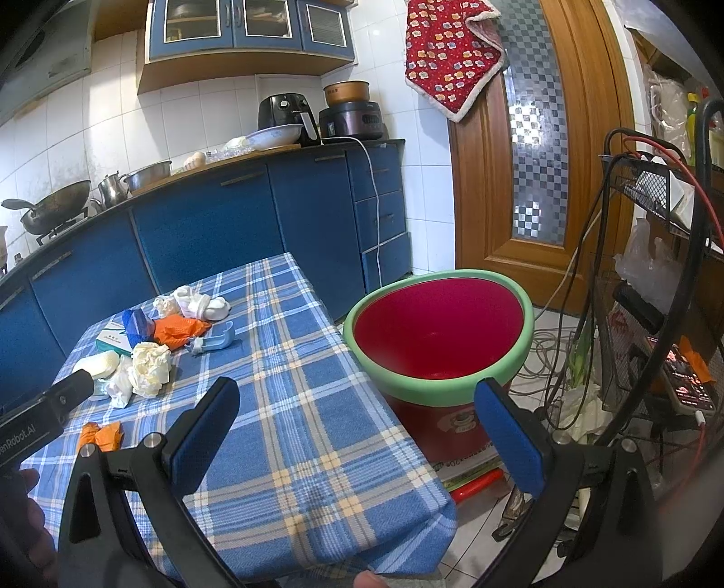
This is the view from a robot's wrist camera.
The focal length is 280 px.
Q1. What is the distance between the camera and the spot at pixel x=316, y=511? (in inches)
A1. about 5.4 inches

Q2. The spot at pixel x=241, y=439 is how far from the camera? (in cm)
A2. about 19.3 centimetres

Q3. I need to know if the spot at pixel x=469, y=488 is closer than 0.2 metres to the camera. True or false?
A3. false

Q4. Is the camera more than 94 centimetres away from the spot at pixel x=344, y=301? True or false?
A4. true

